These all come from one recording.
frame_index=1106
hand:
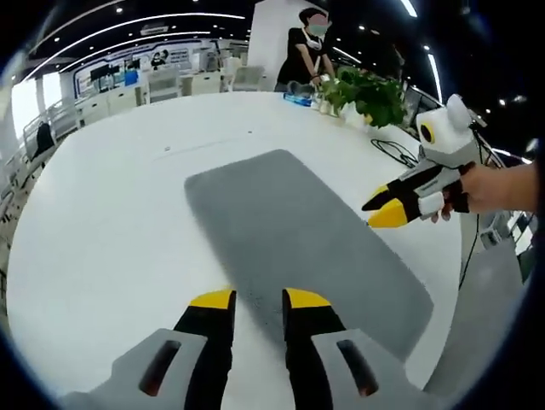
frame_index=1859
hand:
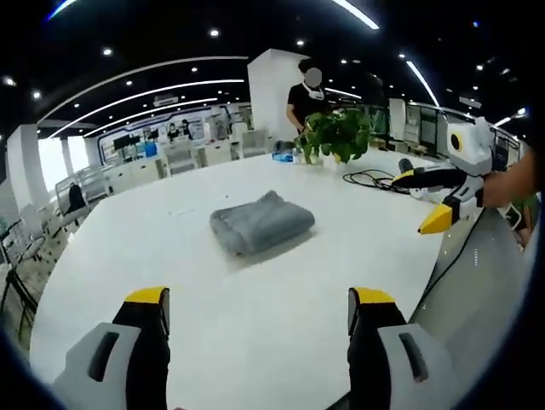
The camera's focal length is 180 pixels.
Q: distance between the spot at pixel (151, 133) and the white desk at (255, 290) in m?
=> 6.396
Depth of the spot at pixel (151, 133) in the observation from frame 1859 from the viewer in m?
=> 4.721
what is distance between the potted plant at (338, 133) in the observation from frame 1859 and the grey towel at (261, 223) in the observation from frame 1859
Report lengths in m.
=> 0.580
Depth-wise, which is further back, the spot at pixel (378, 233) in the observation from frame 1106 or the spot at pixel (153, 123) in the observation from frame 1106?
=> spot at pixel (153, 123) in the observation from frame 1106
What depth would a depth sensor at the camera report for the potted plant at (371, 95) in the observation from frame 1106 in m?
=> 0.506
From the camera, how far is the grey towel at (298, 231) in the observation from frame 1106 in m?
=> 0.223
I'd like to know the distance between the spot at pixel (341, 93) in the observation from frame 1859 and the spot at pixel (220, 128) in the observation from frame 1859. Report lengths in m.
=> 3.949
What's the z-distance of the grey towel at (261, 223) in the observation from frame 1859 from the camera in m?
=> 0.354
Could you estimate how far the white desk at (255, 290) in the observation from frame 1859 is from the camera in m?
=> 0.259
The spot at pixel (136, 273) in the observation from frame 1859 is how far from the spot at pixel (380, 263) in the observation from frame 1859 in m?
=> 0.483
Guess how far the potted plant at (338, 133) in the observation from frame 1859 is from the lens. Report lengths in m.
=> 0.689
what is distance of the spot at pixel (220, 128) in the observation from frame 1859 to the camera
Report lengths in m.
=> 3.302
